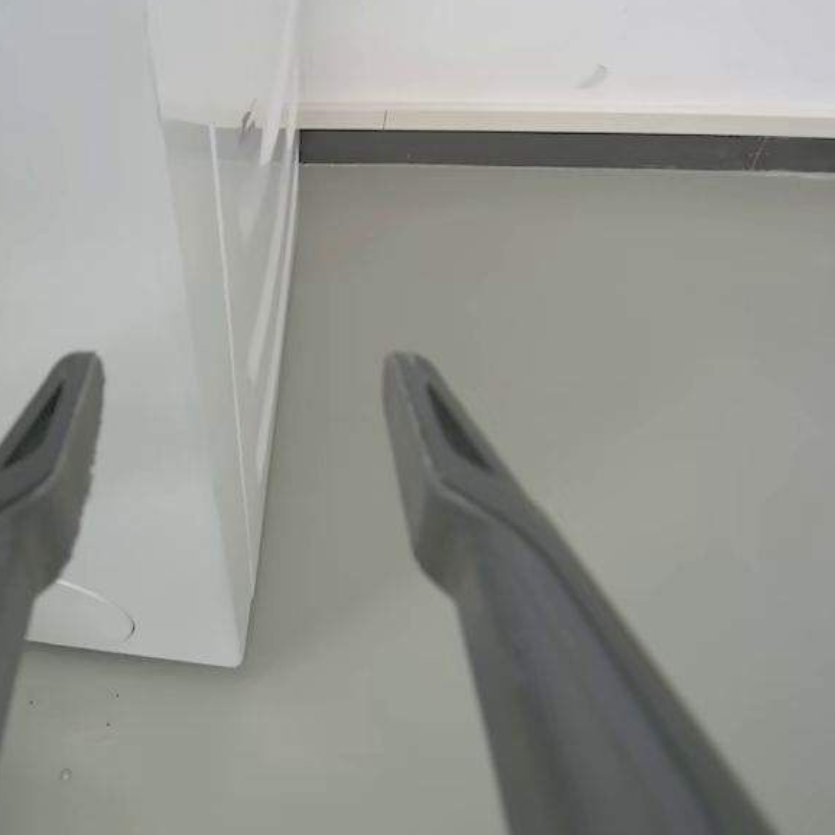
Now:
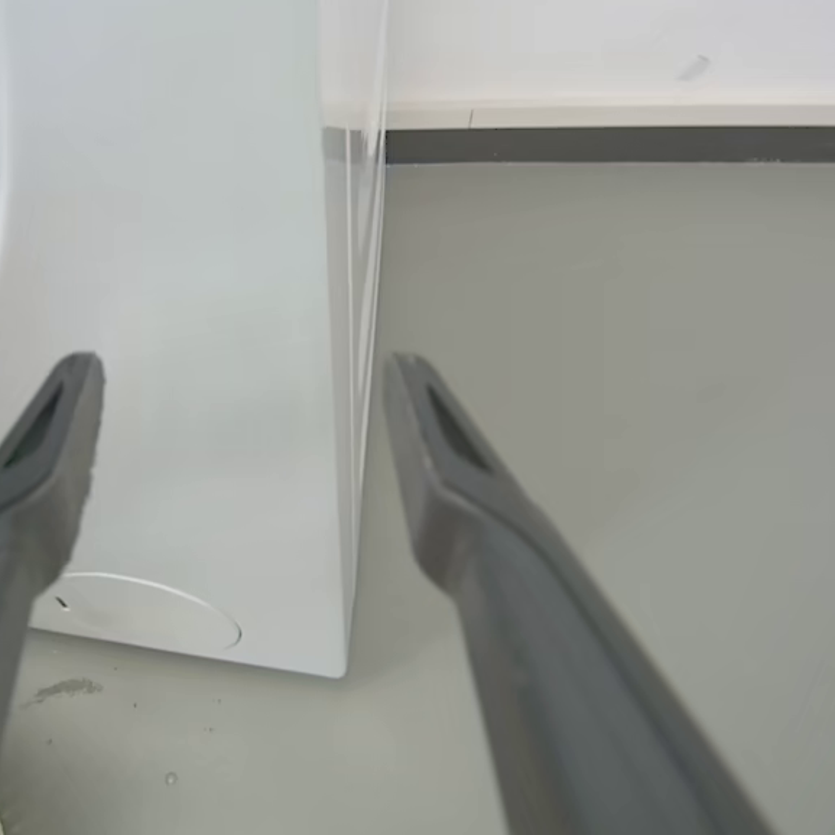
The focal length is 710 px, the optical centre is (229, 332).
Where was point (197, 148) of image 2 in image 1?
[36, 131]
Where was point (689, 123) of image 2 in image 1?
[590, 130]
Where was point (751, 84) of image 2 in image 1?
[647, 94]
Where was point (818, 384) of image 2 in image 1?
[698, 381]
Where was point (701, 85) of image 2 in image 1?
[601, 94]
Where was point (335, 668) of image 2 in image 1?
[231, 658]
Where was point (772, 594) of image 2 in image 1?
[648, 579]
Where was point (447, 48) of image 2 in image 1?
[362, 48]
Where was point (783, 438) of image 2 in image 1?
[664, 431]
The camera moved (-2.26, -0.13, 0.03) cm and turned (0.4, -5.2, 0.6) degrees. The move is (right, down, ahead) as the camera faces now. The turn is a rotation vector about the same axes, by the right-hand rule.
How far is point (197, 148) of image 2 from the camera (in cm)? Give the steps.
Same point in image 1: (36, 131)
Lens distortion: small
Without the rotation = (36, 131) rotated by (-0.4, 5.2, -0.6) degrees = (102, 142)
Parallax in x = 102 - 197 = -95 px
Pixels from centre = 102 - 229 = -127 px
Depth = (focal length · move right - pixels from centre · move ahead) / parallax = (710 · (-2.26) - (-127) · 0.03) / (-95) = (-1604.6 - (-3.81)) / (-95) = -1600.79 / (-95) = 16.9 cm
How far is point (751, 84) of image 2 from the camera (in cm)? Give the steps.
Same point in image 1: (647, 94)
Lens distortion: too large to triangulate
Estimated depth ≈ 70.0 cm
